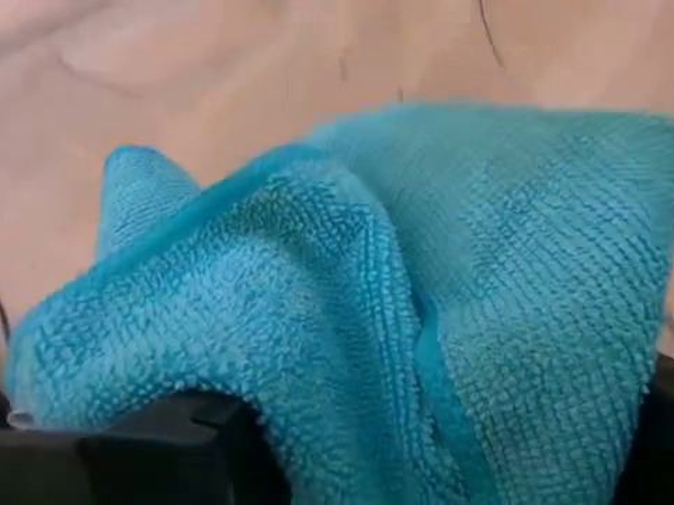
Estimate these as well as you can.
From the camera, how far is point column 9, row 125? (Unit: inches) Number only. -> 10.7
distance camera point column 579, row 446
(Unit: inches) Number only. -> 2.6
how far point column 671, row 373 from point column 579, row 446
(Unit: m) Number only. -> 0.019
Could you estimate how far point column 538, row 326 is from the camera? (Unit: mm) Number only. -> 73
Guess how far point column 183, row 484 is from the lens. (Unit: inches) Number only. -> 2.1
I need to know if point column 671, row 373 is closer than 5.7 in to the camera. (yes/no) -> Yes
